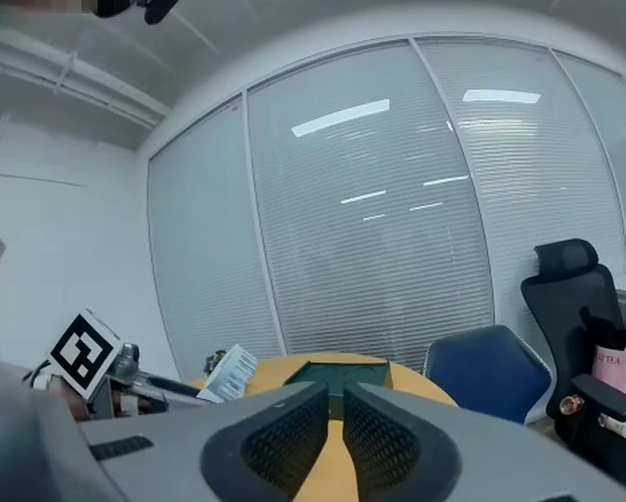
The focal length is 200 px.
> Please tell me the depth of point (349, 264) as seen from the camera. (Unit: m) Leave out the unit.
0.966
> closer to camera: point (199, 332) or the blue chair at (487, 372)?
blue chair at (487, 372)
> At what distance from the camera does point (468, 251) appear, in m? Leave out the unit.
0.776
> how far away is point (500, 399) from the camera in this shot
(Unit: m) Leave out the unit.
0.325
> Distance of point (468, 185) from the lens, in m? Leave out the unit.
0.792
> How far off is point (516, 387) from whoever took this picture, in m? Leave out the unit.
0.324
